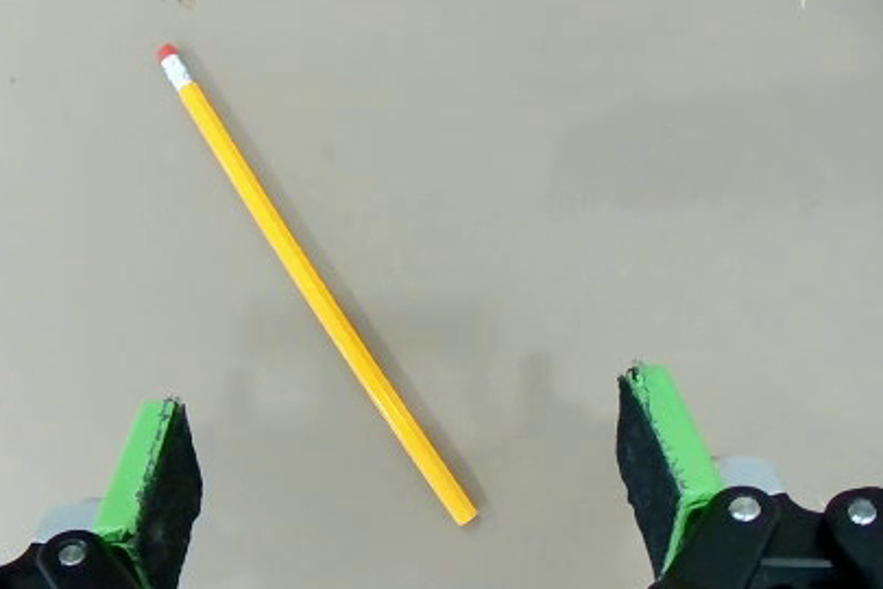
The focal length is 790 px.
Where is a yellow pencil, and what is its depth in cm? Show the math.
Position in the image: (295, 262)
Edges: (160, 52), (468, 523)
Apparent size = sqrt((468 - 160)**2 + (523 - 52)**2) = 563 px
True size ~ 18.5 cm
Distance = focal length * true size / apparent size = 790 * 18.5 / 563 = 26.0 cm
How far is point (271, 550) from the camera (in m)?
0.245
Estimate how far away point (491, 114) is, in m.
0.248
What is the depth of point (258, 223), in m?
0.256
